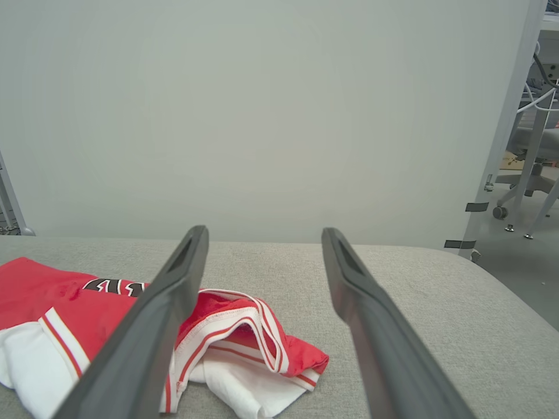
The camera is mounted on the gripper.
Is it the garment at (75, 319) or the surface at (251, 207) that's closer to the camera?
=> Pretty sure it's the garment at (75, 319).
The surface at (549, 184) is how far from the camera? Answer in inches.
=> It's about 63.1 inches away.
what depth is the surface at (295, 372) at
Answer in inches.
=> Roughly 9.0 inches.
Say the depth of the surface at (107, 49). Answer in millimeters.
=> 560 millimeters or so.
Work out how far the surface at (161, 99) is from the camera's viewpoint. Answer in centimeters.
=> The depth is 59.6 centimeters.
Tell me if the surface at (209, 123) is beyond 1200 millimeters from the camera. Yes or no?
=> No
